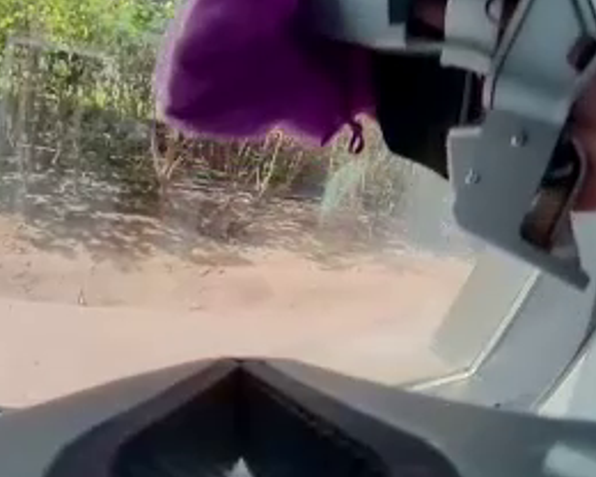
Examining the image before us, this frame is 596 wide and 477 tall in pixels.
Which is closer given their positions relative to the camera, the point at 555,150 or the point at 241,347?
the point at 555,150

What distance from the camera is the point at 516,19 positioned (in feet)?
0.309

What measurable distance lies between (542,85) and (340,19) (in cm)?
8.7

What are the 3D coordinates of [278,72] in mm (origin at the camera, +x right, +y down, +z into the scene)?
(-7, -78, 152)

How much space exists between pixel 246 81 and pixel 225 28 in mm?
26

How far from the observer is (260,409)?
0.101 meters

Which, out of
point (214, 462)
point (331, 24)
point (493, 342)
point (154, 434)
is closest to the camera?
point (154, 434)

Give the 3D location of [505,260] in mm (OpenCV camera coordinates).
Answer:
(381, 47, 614)

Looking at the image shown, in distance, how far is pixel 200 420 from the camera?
0.293ft

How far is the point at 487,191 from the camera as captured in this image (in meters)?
0.133

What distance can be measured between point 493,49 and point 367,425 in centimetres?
12.2

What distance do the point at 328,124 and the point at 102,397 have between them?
157mm

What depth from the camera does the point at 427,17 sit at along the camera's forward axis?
4.80 inches

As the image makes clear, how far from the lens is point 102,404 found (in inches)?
2.89

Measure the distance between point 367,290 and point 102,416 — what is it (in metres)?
1.115

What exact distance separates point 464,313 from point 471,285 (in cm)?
5.7

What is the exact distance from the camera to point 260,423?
102 millimetres

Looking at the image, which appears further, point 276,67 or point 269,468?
point 276,67

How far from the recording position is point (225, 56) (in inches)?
5.46

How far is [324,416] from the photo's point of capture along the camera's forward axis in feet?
0.264

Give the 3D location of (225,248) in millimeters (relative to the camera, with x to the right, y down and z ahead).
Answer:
(-228, 36, 1092)

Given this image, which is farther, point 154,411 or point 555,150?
point 555,150

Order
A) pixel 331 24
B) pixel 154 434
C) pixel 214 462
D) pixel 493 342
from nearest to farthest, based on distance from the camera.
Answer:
pixel 154 434, pixel 214 462, pixel 331 24, pixel 493 342
